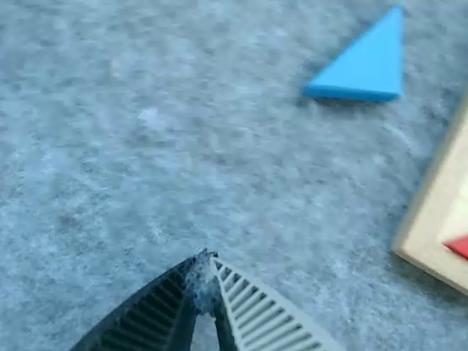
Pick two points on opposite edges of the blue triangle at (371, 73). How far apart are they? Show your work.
Physical span ~ 2.4 cm
Opposite edges: (347, 46), (393, 98)
Apparent span = sqrt((393 - 347)**2 + (98 - 46)**2) = 69 px
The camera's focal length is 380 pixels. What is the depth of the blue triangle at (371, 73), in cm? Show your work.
Distance from the camera = focal length * physical span / apparent span = 380 * 2.4 / 69 = 13.2 cm
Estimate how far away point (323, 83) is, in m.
0.130
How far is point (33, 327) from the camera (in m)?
0.124
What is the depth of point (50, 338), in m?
0.124
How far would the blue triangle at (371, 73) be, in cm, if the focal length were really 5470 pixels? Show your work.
Distance from the camera = focal length * physical span / apparent span = 5470 * 2.4 / 69 = 190.3 cm
